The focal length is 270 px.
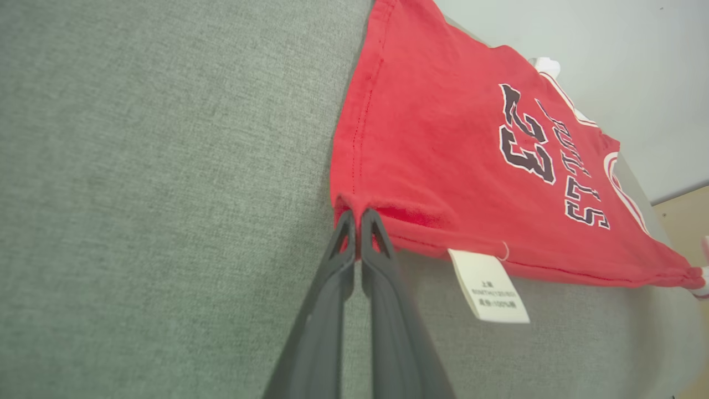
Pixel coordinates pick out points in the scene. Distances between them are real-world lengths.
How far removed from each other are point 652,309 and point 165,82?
51.4cm

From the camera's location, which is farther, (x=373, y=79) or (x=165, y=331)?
(x=373, y=79)

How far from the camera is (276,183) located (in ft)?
0.459

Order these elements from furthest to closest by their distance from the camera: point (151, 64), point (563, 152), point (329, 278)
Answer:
point (563, 152) → point (151, 64) → point (329, 278)

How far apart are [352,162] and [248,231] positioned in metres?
0.069

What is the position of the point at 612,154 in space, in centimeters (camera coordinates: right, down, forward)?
(38.8, -8.8, 39.1)

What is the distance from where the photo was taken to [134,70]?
12.6 cm

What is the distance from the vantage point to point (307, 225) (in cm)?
14.1

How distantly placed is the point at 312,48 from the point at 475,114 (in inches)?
5.79

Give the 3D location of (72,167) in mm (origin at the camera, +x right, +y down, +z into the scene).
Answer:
(-115, -19, 105)

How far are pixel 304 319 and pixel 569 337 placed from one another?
0.818ft

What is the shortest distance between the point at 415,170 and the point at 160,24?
0.560 ft

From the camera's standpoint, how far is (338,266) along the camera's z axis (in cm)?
8.0

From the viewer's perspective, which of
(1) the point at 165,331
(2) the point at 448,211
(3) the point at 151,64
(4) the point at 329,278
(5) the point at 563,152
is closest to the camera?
(4) the point at 329,278

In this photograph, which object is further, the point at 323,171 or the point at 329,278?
the point at 323,171

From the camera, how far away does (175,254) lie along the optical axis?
112mm

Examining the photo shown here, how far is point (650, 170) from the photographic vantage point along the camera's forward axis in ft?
2.924

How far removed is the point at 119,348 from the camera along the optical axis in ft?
0.316

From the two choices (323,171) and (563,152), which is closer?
(323,171)

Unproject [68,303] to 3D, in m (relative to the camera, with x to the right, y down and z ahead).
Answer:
(-0.105, 0.033, 0.094)

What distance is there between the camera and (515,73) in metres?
0.320

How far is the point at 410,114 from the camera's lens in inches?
8.06

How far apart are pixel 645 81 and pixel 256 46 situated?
935mm
